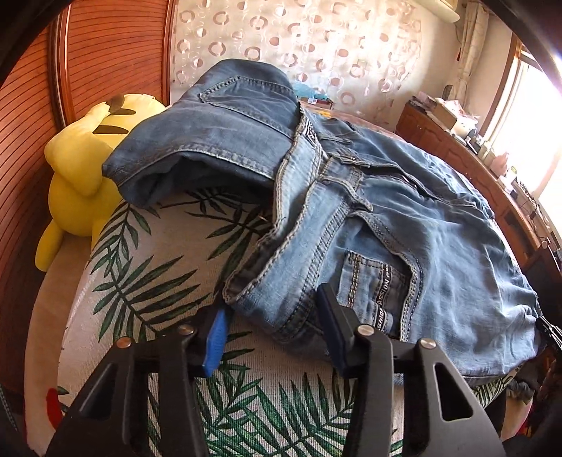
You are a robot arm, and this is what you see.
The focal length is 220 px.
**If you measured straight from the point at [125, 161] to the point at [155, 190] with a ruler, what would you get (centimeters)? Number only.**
3.2

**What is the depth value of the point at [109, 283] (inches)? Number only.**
4.4

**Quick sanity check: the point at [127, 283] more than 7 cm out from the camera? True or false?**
True

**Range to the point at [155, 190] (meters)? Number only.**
0.135

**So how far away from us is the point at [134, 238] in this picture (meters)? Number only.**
0.136

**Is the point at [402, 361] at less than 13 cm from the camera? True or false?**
True

